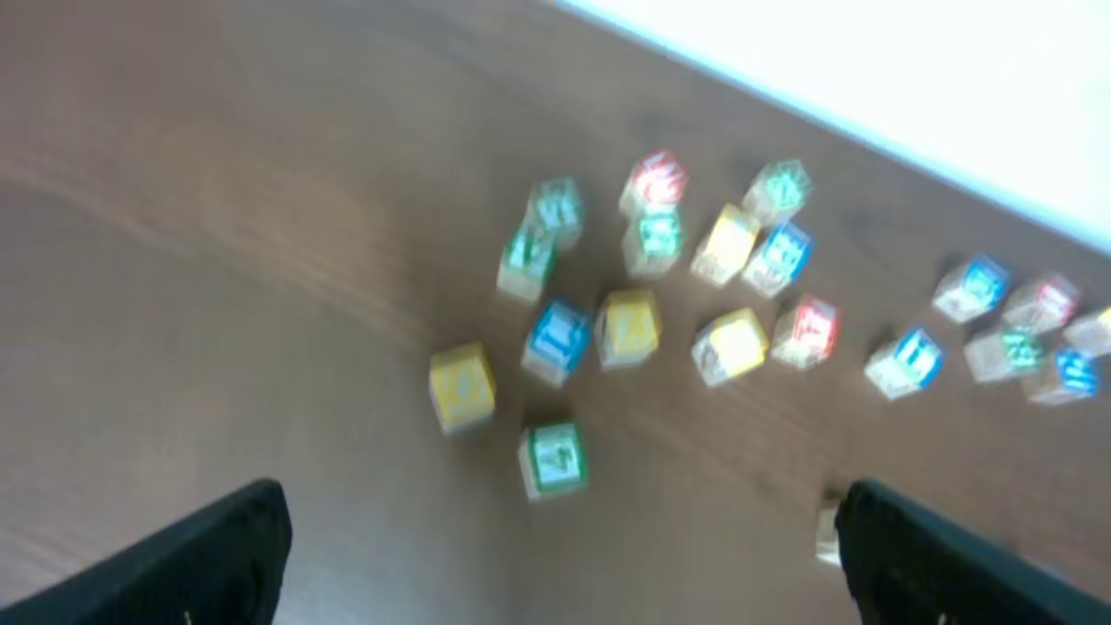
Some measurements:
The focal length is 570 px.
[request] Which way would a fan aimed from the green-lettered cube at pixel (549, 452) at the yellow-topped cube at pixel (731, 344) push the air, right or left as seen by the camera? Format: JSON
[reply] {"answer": "right"}
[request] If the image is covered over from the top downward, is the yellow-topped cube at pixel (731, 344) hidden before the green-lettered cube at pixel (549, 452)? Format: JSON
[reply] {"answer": "yes"}
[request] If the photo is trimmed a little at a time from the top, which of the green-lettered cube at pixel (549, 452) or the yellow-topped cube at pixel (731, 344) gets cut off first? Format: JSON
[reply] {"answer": "the yellow-topped cube"}
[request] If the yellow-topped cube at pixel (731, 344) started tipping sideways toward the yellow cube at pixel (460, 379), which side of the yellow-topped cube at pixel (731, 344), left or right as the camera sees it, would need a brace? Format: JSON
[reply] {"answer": "left"}
